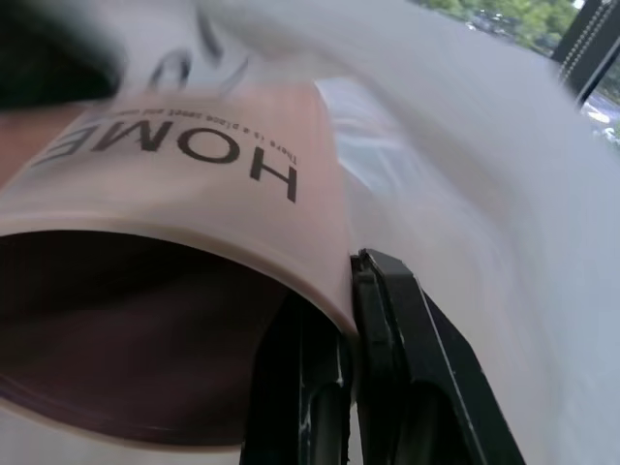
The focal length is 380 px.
| pixel (242,120) to pixel (151,213) depth separation (inches) | 1.3 |
| depth at pixel (223,117) (inches) | 3.6 |
| depth reading for pixel (365,323) (inches) | 2.5 |
| depth to pixel (284,158) (inches) | 3.5 |
| viewer distance to pixel (367,370) (inches) | 2.4 |
| pixel (223,117) ↔ pixel (151,213) distance (inches) | 1.6 |
| real distance pixel (150,128) to pixel (365,323) (inches) | 2.4 |
| estimated 3D distance, pixel (367,370) to pixel (284,158) (inches) | 2.0 |
